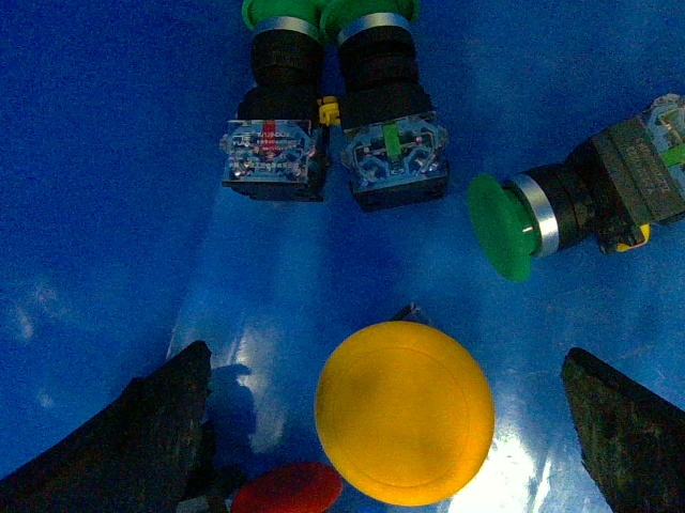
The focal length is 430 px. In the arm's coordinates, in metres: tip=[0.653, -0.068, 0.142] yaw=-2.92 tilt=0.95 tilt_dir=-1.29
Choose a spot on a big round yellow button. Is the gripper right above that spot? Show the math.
Big round yellow button: pixel (405, 416)
Going straight down, the gripper lands at: (379, 350)
Gap right in the image: about 0.005 m
Gap up in the image: about -0.015 m
Image right, in the arm's axes = (cos(yaw), sin(yaw)) = (cos(-2.92), sin(-2.92)) = (-0.976, -0.220)
Image up, in the arm's axes = (-sin(yaw), cos(yaw)) = (0.220, -0.976)
Move = gap right * image right + gap up * image up = 0.005 * (-0.976, -0.220) + (-0.015) * (0.220, -0.976) = (-0.008, 0.014) m
Target = tip + move = (0.653, -0.068) + (-0.008, 0.014) = (0.645, -0.054) m
Length of the move = sqrt((-0.008)^2 + 0.014^2) = 0.016 m
Lined up (within 0.02 m)? 0.016 < 0.02, so yes
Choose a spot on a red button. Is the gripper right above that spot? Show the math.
Red button: pixel (288, 490)
Going straight down, the gripper lands at: (379, 350)
Gap right in the image: about -0.030 m
Gap up in the image: about -0.034 m
Image right, in the arm's axes = (cos(yaw), sin(yaw)) = (cos(-2.92), sin(-2.92)) = (-0.976, -0.220)
Image up, in the arm's axes = (-sin(yaw), cos(yaw)) = (0.220, -0.976)
Move = gap right * image right + gap up * image up = -0.030 * (-0.976, -0.220) + (-0.034) * (0.220, -0.976) = (0.022, 0.040) m
Target = tip + move = (0.653, -0.068) + (0.022, 0.040) = (0.675, -0.028) m
Length of the move = sqrt(0.022^2 + 0.040^2) = 0.046 m
Lined up (within 0.02 m)? 0.046 >= 0.02, so no
